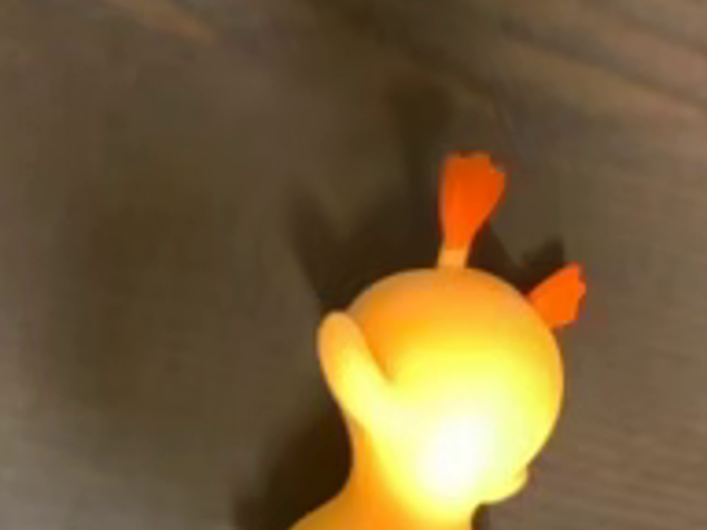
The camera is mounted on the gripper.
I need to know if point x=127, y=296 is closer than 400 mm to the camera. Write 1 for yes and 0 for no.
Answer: 1
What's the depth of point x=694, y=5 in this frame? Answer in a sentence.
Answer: Its depth is about 331 mm.
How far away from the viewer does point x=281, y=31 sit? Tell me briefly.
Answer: Close to 310 mm.
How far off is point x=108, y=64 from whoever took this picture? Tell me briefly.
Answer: About 301 mm.
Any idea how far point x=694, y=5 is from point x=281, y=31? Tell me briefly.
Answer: Roughly 111 mm in a straight line.
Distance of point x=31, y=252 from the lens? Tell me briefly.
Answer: 286 mm from the camera.
